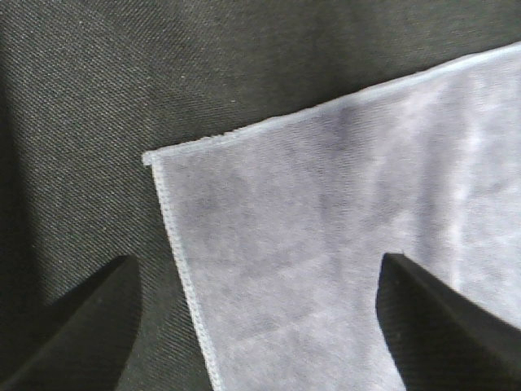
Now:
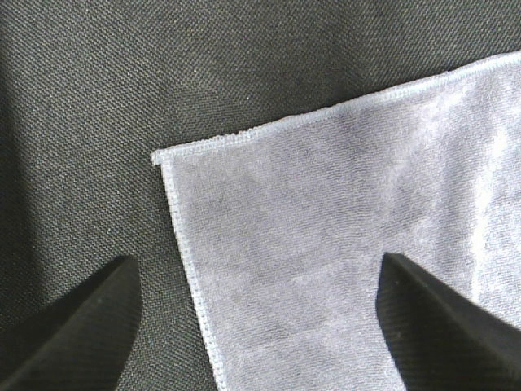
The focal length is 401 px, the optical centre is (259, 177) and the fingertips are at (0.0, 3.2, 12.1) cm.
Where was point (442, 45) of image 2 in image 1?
[415, 47]
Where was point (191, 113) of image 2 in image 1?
[180, 116]
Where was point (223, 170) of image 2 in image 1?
[212, 170]
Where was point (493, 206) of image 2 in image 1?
[469, 199]
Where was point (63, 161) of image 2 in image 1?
[60, 164]
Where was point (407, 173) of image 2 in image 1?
[386, 169]
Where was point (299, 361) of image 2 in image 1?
[290, 352]
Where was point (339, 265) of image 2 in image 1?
[325, 259]
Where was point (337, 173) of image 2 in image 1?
[320, 170]
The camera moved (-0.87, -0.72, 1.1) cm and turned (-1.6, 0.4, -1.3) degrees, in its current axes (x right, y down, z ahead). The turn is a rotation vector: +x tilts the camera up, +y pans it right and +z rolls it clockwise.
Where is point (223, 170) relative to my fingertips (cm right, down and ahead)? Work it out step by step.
In image 1: (212, 170)
Lens distortion: small
With the camera's turn undone = (212, 170) rotated by (1.6, -0.4, 1.3) degrees = (209, 158)
Disparity in x = 209 - 223 = -14 px
Pixels from centre = 209 - 259 = -50 px
Depth = (focal length * move right - pixels from centre * move ahead) / disparity = (401 * (-0.87) - (-50) * 1.1) / (-14) = (-348.87 - (-55)) / (-14) = -293.87 / (-14) = 21.0 cm
Right of the camera = (x - centre x) * depth / focal length = (223 - 259) * 21.0 / 401 = -1.9 cm
Down from the camera = (y - centre y) * depth / focal length = (170 - 177) * 21.0 / 401 = -0.4 cm
Offset = (right, down, depth) - fingertips = (-1.9, -0.4, 21.0) - (0.0, 3.2, 12.1) = (-1.9, -3.6, 8.9) cm
Would the fingertips close on that exact spot? no
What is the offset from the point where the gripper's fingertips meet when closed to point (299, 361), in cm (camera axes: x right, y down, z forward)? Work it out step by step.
In image 1: (290, 352)
Lens distortion: small
With the camera's turn undone = (290, 352) rotated by (1.6, -0.4, 1.3) degrees = (283, 339)
Disparity in y = 339 - 361 = -22 px
Pixels from centre = 339 - 177 = 162 px
Depth = (focal length * move down - pixels from centre * move ahead) / disparity = (401 * (-0.72) - 162 * 1.1) / (-22) = (-288.72 - 178.2) / (-22) = -466.92 / (-22) = 21.2 cm
Right of the camera = (x - centre x) * depth / focal length = (299 - 259) * 21.2 / 401 = 2.1 cm
Down from the camera = (y - centre y) * depth / focal length = (361 - 177) * 21.2 / 401 = 9.7 cm
Offset = (right, down, depth) - fingertips = (2.1, 9.7, 21.2) - (0.0, 3.2, 12.1) = (2.1, 6.5, 9.1) cm
Would the fingertips close on that exact spot? no
